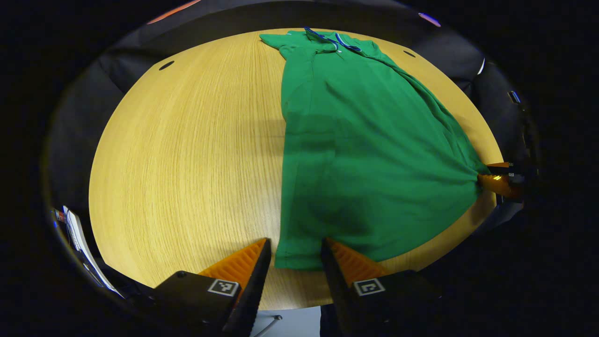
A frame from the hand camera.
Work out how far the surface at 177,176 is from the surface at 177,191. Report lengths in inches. approximately 0.8 inches
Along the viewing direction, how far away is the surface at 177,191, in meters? approximately 0.135 meters
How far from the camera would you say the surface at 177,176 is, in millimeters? approximately 140 millimeters
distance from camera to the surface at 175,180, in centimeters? approximately 13.9 centimeters
